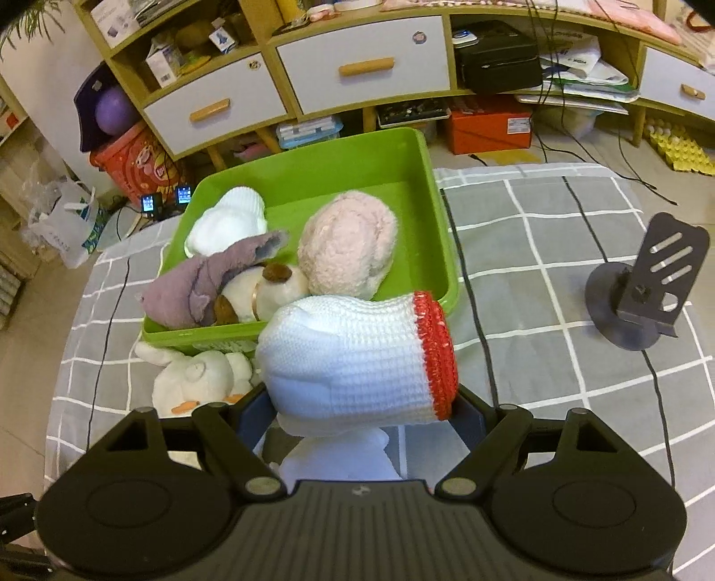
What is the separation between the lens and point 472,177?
325mm

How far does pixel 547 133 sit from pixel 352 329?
3.392 ft

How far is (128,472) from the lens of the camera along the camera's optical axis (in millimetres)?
48

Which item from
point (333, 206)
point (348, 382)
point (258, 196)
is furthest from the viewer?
point (258, 196)

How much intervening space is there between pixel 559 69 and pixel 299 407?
0.92m

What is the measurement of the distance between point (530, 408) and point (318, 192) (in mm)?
304

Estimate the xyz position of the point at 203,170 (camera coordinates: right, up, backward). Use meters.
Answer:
(-0.582, 0.524, -1.065)

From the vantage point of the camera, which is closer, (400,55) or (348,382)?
(348,382)

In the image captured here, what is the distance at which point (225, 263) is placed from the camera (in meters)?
0.26

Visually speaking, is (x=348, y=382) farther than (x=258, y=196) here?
No

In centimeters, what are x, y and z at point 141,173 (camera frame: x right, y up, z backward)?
(-71.3, 45.0, -85.0)

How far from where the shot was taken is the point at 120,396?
0.29 metres

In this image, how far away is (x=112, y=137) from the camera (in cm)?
73.9

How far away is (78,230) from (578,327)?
158.0cm

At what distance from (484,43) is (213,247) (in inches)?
27.81

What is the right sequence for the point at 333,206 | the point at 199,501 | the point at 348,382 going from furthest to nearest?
the point at 333,206
the point at 348,382
the point at 199,501

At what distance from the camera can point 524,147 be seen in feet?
2.52

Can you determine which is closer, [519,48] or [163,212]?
[519,48]

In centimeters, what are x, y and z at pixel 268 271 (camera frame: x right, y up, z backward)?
(-6.7, 2.9, -23.9)

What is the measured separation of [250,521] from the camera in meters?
0.05

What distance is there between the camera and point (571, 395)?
20.4cm

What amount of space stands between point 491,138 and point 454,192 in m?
0.60

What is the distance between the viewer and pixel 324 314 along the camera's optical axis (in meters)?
0.11
